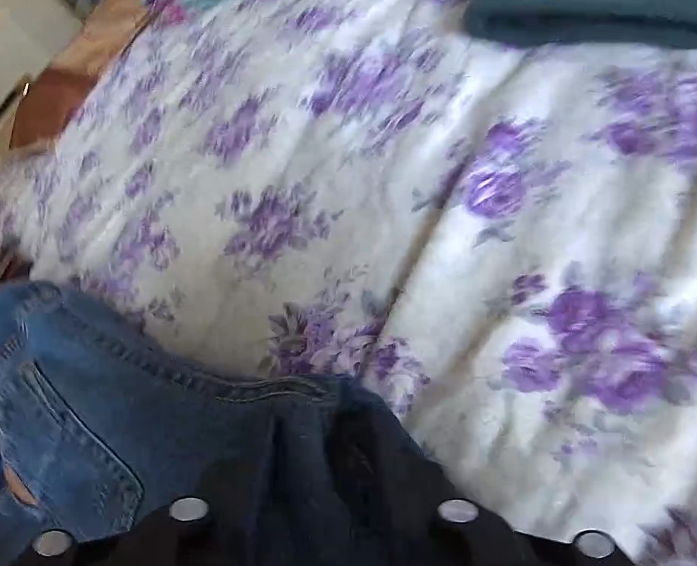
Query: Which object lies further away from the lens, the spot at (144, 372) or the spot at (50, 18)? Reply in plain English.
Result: The more distant is the spot at (50, 18).
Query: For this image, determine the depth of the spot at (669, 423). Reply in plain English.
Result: It's 8.5 centimeters away.
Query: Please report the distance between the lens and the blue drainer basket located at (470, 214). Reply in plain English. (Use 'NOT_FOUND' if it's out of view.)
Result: NOT_FOUND
